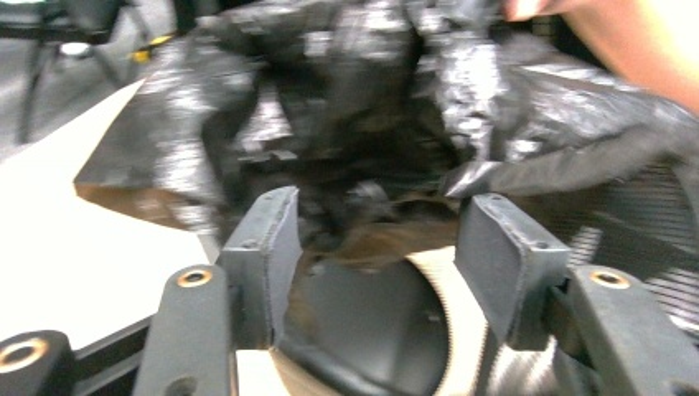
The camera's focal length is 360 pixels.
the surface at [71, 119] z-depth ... 1.392 m
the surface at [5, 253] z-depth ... 0.378 m
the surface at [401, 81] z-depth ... 0.150 m
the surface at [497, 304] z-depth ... 0.084 m
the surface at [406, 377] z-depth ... 0.348 m
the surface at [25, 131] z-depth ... 1.285 m
